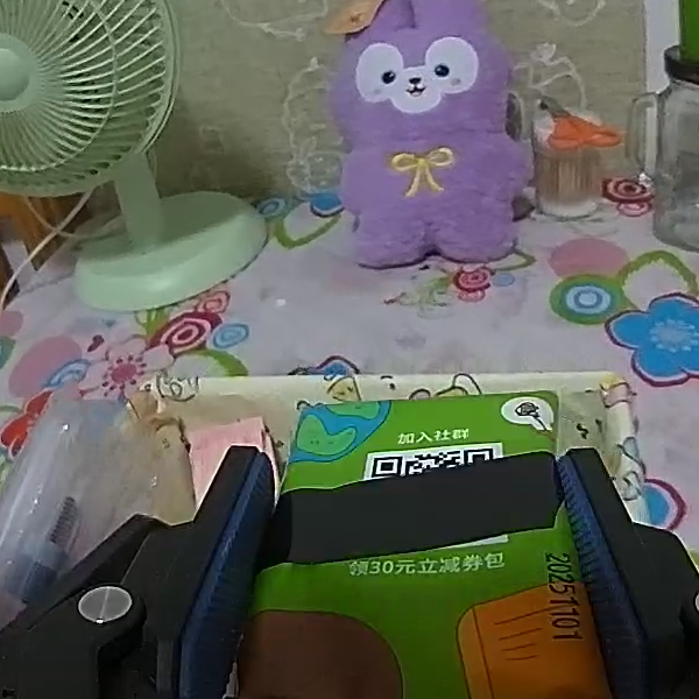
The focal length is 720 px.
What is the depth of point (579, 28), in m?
0.564
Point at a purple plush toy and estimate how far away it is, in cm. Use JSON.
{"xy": [432, 177], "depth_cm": 50.4}
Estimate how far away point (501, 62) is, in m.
0.524
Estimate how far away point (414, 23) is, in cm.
53.6
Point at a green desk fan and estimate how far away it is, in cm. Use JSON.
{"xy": [32, 35], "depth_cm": 37.6}
